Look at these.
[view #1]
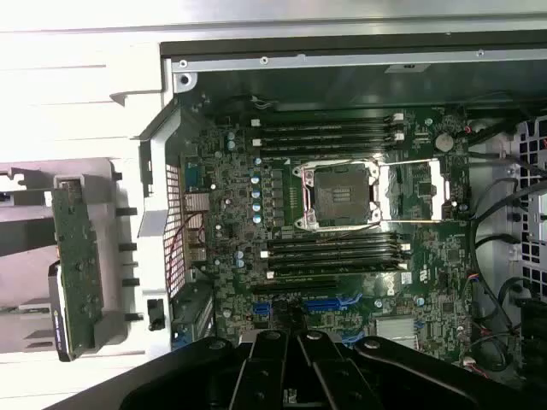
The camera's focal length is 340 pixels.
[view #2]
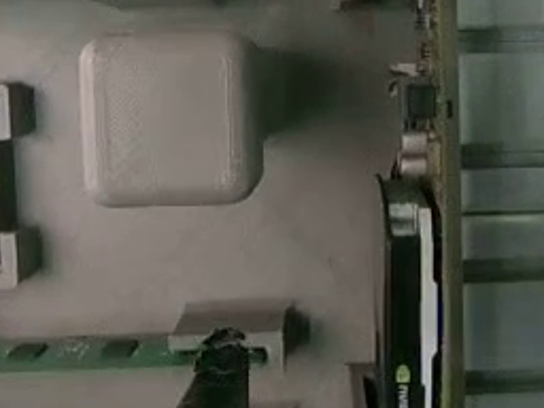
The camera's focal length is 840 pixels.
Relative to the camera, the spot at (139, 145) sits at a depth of 0.142 m.
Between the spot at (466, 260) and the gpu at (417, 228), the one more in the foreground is the gpu at (417, 228).
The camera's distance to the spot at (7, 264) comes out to 0.282 m.
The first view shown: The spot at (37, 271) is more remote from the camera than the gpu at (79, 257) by 0.052 m.
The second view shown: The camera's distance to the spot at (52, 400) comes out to 0.298 m.
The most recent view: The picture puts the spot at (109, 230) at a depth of 0.290 m.
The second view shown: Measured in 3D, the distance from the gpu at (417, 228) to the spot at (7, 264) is 0.142 m.
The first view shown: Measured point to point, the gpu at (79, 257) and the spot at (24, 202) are 0.088 m apart.
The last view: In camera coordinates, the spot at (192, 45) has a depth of 0.139 m.
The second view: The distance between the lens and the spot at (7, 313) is 0.296 m.
